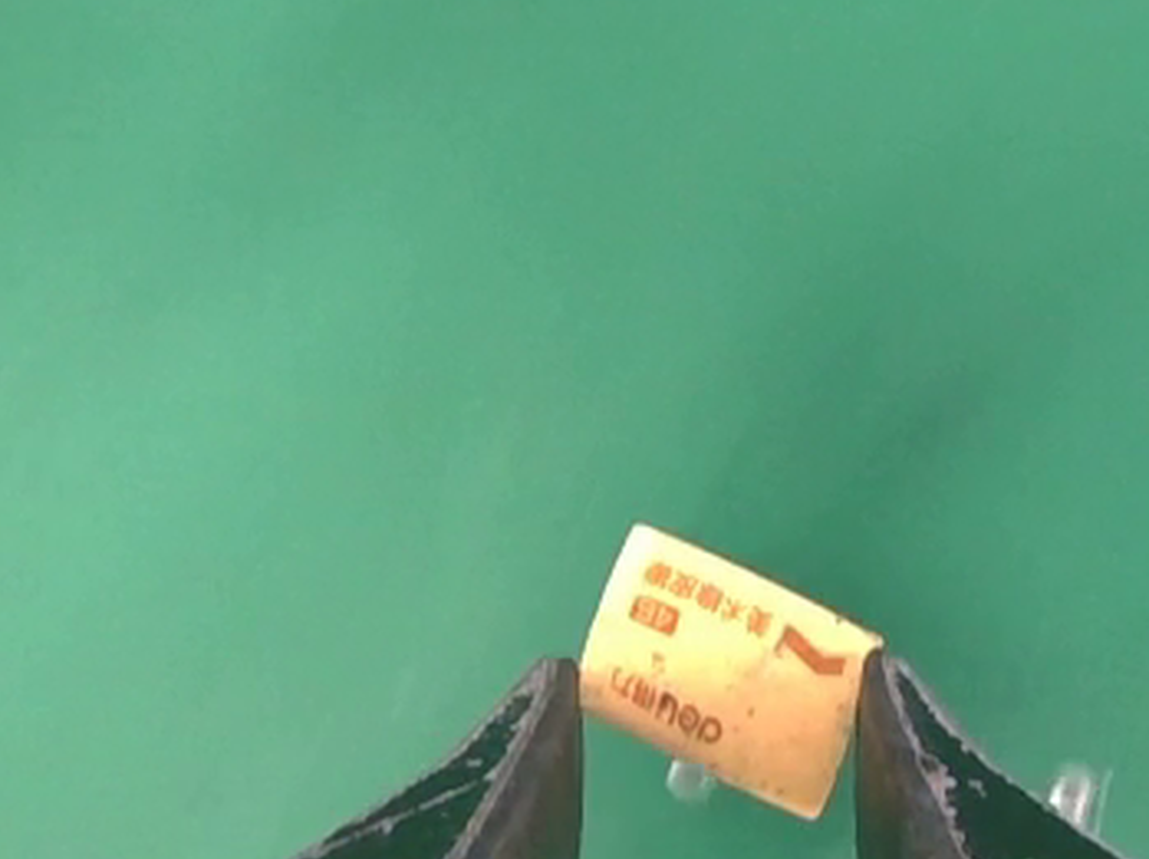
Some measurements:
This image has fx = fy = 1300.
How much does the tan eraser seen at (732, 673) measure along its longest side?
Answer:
close to 3.0 cm
